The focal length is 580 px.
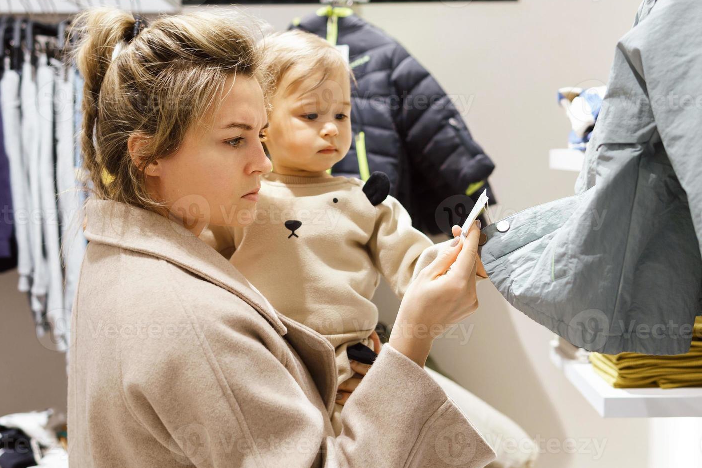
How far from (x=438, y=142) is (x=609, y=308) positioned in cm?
109

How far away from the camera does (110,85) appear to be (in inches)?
32.3

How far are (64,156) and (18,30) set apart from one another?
41cm

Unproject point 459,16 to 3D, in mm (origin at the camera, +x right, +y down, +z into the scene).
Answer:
(372, -745, 1986)

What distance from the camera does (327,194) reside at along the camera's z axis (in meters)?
1.12

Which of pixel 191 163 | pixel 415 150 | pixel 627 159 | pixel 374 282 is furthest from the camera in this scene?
pixel 415 150

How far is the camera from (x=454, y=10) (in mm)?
1986

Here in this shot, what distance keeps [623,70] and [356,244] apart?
0.57 metres

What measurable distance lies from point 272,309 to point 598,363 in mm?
795

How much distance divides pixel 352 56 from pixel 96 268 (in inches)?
46.7

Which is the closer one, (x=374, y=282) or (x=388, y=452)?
(x=388, y=452)

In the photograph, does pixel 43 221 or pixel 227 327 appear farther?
pixel 43 221

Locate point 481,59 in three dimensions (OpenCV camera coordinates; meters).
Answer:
(0.45, -0.60, 1.99)

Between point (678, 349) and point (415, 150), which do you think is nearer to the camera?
point (678, 349)

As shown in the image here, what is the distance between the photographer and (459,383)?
210cm

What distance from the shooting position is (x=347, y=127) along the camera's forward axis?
1.13 metres

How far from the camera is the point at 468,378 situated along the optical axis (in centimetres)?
210

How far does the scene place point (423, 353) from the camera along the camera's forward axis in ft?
2.59

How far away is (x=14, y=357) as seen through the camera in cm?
221

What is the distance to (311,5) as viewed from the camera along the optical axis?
2.04m

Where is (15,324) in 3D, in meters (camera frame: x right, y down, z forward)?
(-1.25, 0.34, 2.20)

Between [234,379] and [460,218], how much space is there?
2.43 ft

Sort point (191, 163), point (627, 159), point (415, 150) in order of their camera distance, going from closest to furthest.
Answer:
point (627, 159) < point (191, 163) < point (415, 150)
